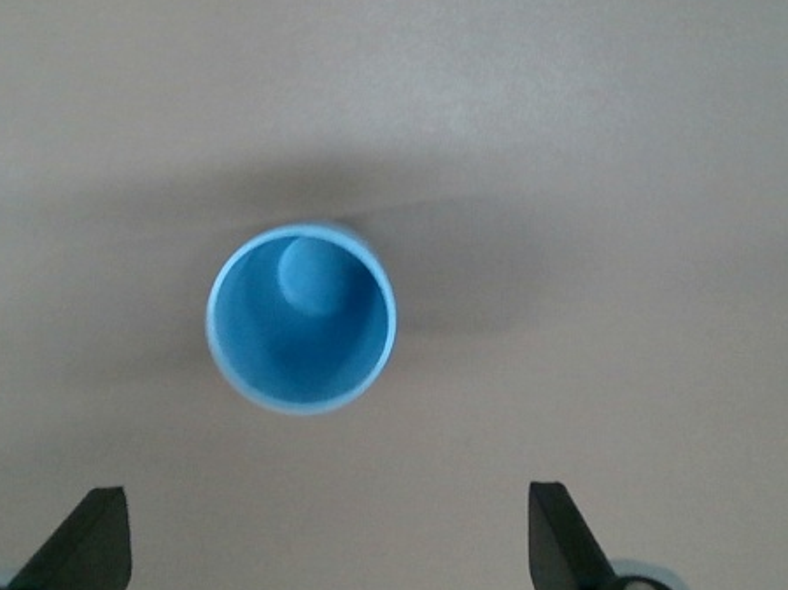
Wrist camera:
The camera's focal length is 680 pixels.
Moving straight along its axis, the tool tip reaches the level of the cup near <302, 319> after 22 cm.
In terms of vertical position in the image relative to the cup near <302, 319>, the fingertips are further down.
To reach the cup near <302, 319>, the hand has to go left.
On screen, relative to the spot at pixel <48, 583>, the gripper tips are higher.
